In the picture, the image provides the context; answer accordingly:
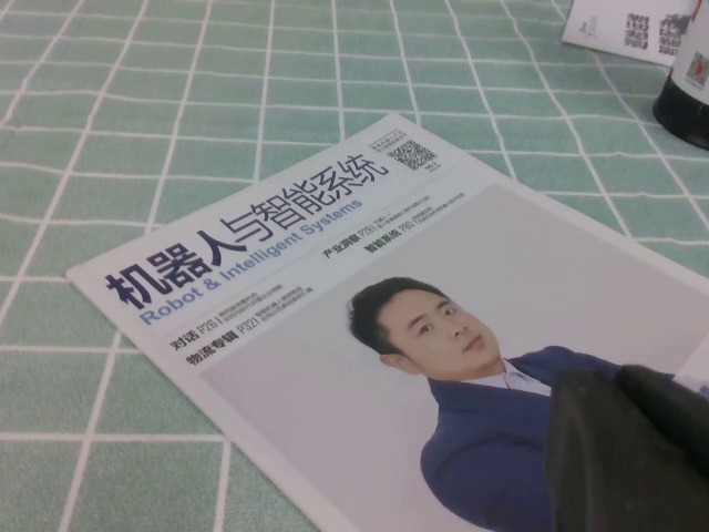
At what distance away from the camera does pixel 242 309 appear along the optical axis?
0.289m

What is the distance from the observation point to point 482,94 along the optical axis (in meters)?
0.454

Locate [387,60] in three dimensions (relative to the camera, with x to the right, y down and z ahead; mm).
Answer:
(29, -153, 484)

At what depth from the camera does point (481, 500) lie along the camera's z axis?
0.755 ft

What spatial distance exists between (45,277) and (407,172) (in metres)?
0.191

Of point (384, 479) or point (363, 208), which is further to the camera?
point (363, 208)

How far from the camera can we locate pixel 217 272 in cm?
30.6

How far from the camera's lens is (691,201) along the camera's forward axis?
0.376 m

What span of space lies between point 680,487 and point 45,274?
0.920 feet

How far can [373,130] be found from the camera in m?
0.406

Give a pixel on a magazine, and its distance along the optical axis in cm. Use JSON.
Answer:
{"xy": [334, 321], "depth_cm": 28.6}

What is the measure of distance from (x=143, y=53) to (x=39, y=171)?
0.478 ft

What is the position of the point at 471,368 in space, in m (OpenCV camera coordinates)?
(0.050, 0.039, 0.272)

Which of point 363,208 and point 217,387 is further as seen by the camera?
point 363,208

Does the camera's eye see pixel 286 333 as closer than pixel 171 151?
Yes

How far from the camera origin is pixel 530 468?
0.786 ft

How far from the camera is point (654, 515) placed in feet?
0.226

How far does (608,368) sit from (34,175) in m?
0.292
